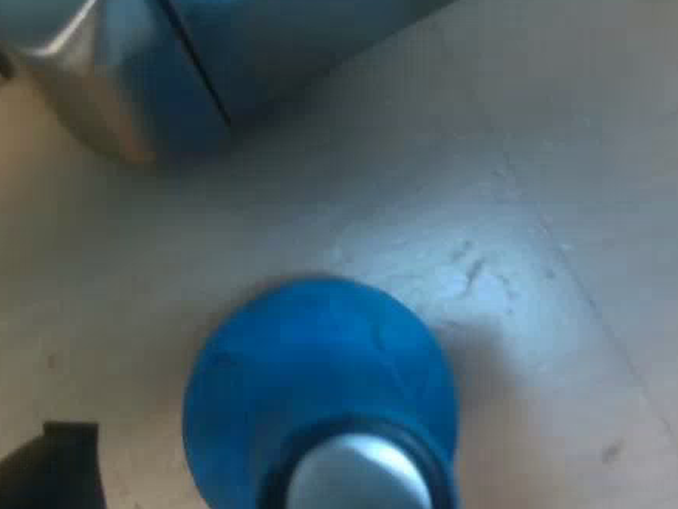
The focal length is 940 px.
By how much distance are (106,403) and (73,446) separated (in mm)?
65

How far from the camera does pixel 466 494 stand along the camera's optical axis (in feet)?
0.595

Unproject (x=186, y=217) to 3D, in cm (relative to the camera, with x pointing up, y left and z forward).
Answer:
(0.7, 2.8, 17.7)

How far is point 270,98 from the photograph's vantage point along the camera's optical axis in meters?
0.160

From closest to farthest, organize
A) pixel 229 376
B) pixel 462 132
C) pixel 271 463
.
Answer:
1. pixel 271 463
2. pixel 229 376
3. pixel 462 132

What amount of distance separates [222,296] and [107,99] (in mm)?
50

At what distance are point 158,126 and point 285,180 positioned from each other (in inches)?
1.35

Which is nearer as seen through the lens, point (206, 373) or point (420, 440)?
point (420, 440)

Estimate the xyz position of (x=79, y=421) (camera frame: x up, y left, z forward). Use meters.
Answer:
(-0.031, 0.047, 0.175)

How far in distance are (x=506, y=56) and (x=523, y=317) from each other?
0.052m

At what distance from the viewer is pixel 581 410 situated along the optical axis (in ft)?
0.603

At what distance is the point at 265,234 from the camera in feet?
0.585

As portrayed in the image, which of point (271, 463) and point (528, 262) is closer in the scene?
point (271, 463)

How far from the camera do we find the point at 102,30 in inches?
5.02

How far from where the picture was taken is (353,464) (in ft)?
0.356

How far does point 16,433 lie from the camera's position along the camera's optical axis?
17.4 centimetres

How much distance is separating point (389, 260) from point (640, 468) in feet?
0.215

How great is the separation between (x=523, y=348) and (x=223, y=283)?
0.060 m

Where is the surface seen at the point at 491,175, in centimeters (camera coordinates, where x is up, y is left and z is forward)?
(1.6, -3.0, 18.3)

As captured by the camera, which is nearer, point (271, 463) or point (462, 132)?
point (271, 463)

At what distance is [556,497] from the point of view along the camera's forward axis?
0.183 meters

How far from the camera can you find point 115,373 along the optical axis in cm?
17.5

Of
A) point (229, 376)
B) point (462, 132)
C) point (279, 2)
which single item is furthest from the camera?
point (462, 132)
